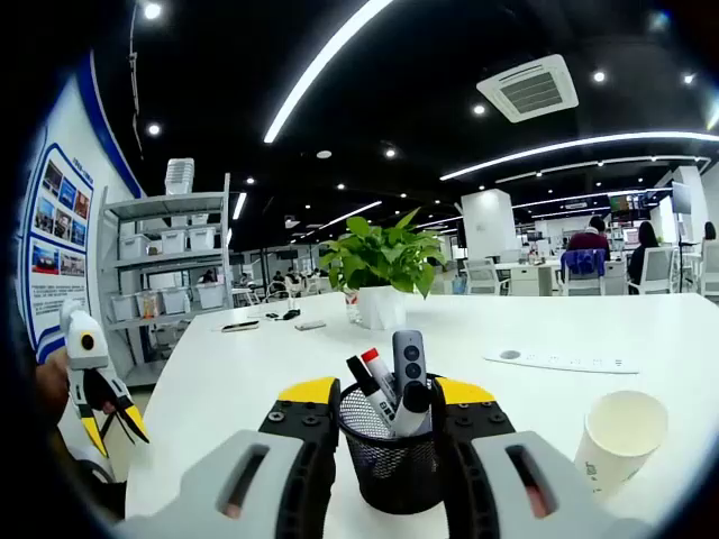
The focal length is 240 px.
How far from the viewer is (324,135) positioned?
2823 mm

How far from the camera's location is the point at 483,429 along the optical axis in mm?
63

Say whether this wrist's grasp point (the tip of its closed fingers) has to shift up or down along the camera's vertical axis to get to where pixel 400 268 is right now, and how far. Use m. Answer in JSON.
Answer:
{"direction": "up", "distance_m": 0.072}

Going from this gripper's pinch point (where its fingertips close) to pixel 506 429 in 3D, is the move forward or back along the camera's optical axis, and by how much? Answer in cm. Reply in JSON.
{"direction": "back", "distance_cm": 6.8}

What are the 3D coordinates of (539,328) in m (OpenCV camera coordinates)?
(0.390, 0.130, 0.470)

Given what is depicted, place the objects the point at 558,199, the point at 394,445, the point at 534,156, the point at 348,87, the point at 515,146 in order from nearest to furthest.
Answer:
the point at 394,445 < the point at 348,87 < the point at 515,146 < the point at 534,156 < the point at 558,199

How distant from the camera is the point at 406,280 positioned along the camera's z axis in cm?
63.2

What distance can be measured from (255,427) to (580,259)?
2460mm

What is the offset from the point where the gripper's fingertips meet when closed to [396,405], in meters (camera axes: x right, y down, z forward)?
(0.002, 0.045, 0.034)

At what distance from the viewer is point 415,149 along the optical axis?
3.454 meters

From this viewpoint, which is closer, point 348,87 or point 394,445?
point 394,445

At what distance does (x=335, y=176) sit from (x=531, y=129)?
138.93 inches

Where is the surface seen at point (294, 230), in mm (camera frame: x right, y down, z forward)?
(-1953, -1025, 5181)

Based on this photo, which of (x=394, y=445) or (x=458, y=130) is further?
(x=458, y=130)

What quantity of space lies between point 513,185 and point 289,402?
20.030 feet

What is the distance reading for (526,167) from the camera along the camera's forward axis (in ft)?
12.848

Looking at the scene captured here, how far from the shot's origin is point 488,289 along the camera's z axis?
291.5 cm

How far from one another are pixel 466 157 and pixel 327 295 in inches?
140.78

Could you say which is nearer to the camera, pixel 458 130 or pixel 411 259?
pixel 411 259

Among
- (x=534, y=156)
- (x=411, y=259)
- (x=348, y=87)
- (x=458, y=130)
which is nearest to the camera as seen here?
(x=411, y=259)

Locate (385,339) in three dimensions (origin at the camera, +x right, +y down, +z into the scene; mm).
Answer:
(17, 165, 589)

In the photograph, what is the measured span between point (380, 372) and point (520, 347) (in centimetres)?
36.6

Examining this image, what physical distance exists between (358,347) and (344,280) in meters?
0.245

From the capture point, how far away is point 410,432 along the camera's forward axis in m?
0.109

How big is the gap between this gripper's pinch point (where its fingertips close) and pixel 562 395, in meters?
0.262

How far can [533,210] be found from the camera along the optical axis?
5.076m

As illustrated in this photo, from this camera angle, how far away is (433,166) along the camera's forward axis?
4.039m
